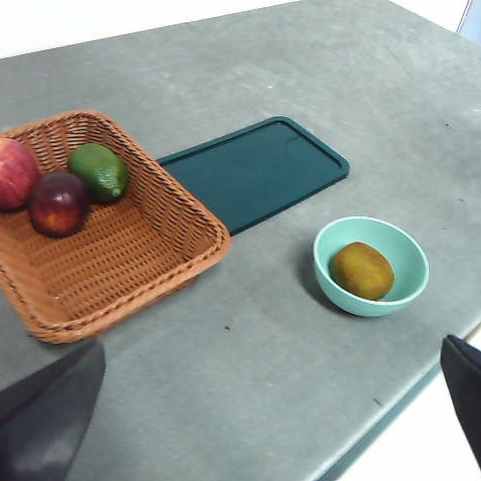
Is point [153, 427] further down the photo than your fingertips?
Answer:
Yes.
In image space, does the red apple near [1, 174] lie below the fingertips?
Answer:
No.
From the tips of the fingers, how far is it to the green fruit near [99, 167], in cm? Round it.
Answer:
44 cm.
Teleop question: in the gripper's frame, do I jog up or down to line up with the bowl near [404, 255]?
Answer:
Down.
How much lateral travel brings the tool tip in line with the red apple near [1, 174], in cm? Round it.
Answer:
28 cm to the left.
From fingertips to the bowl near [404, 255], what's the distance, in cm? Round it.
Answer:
41 cm.
